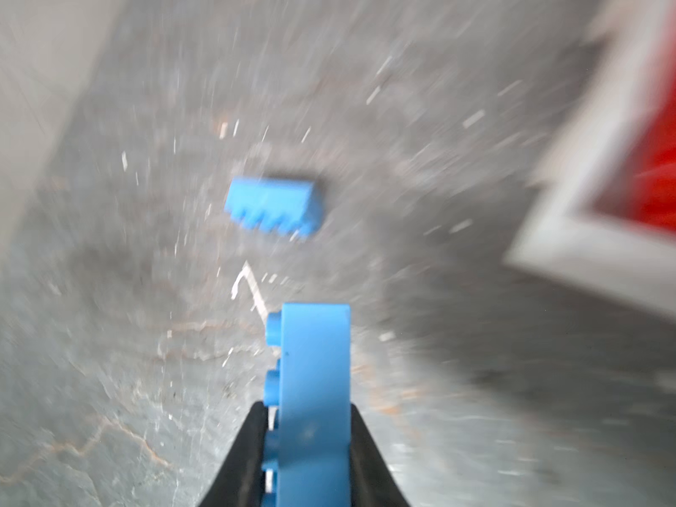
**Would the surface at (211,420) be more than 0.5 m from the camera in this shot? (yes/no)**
No.

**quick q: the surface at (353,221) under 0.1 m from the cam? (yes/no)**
No.

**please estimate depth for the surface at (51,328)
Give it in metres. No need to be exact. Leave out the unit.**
0.26

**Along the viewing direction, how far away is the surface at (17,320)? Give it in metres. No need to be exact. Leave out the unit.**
0.28

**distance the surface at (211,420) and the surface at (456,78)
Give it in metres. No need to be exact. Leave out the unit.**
0.29

